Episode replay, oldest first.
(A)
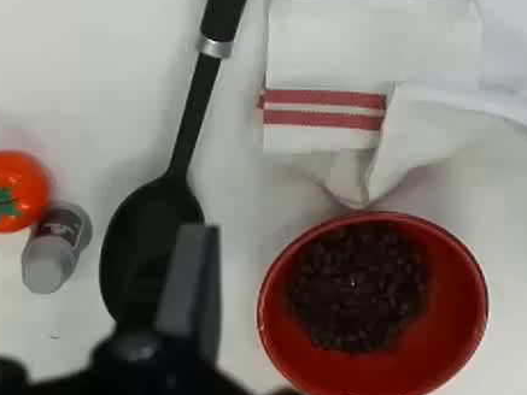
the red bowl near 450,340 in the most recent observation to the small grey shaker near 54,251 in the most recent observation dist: 11 in
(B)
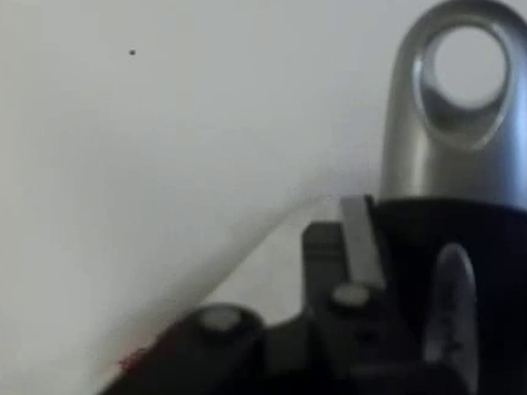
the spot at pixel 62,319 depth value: 13 in
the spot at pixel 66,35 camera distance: 12 in
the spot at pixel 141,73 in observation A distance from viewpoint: 24 in
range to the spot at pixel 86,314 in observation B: 13 in
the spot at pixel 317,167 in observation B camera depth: 11 in
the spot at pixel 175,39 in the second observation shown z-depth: 11 in
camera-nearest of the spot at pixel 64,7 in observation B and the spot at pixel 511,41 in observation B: the spot at pixel 511,41 in observation B
